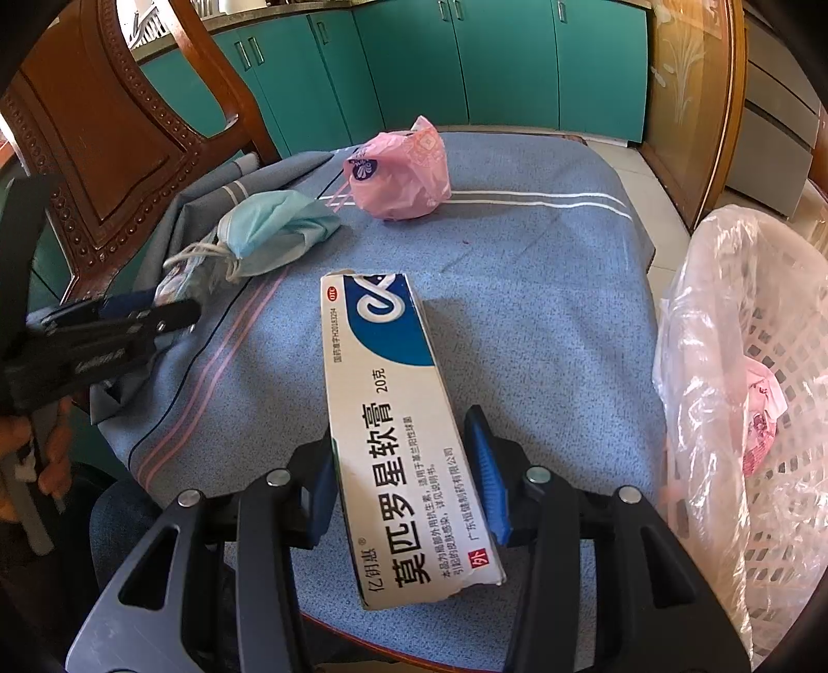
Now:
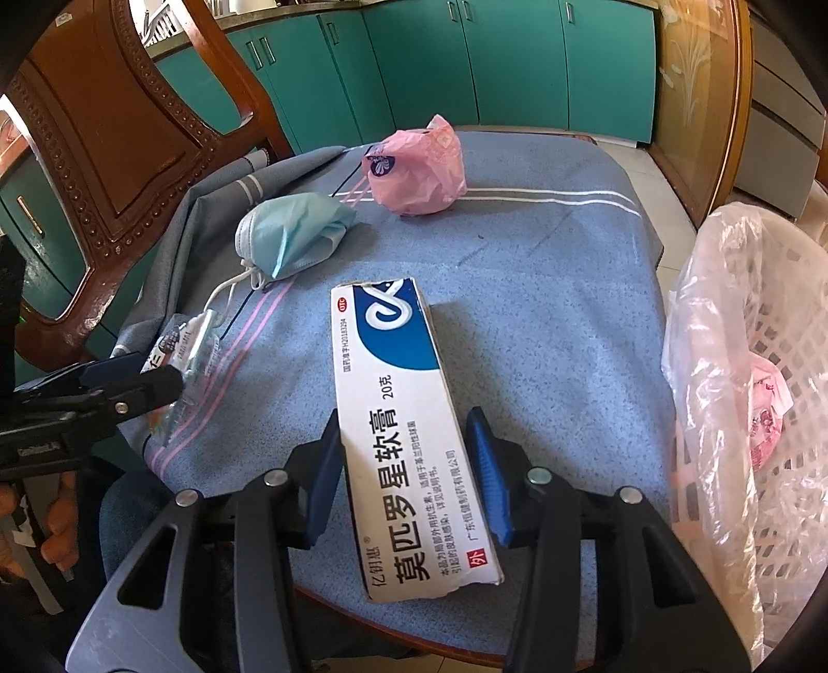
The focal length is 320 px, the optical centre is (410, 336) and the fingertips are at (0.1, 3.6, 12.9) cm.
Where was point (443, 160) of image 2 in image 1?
[426, 163]
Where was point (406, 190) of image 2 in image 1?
[388, 194]
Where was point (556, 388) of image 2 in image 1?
[541, 403]
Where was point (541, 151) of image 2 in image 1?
[529, 152]
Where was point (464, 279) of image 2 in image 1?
[447, 287]
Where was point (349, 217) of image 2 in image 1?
[332, 221]
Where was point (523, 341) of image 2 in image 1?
[508, 354]
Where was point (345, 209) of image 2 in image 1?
[329, 213]
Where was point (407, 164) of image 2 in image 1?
[389, 167]
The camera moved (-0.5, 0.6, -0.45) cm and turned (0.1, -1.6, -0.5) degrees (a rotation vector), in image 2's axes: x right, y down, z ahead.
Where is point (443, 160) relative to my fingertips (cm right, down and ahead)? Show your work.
Match in image 1: (426, 163)
Lens distortion: too large to triangulate
Estimated depth ≈ 17.3 cm
Right of the camera ≈ 2.0 cm
Down from the camera ≈ -10.7 cm
From the fingertips = (right, down, depth) - fingertips = (2.0, -10.7, 17.3) - (0.1, 3.6, 12.9) = (1.9, -14.3, 4.4) cm
Would closing now pinch that exact spot? no
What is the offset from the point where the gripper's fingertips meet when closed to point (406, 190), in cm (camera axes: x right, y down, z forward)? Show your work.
Match in image 1: (388, 194)
Lens distortion: small
With the camera's turn undone = (388, 194) rotated by (-0.1, 1.6, 0.5) degrees = (398, 195)
Shift in x = 398 - 406 = -8 px, too small to triangulate
Estimated depth ≈ 19.5 cm
Right of the camera ≈ -0.3 cm
Down from the camera ≈ -9.6 cm
From the fingertips = (right, down, depth) - fingertips = (-0.3, -9.6, 19.5) - (0.1, 3.6, 12.9) = (-0.4, -13.2, 6.6) cm
Would closing now pinch that exact spot? no
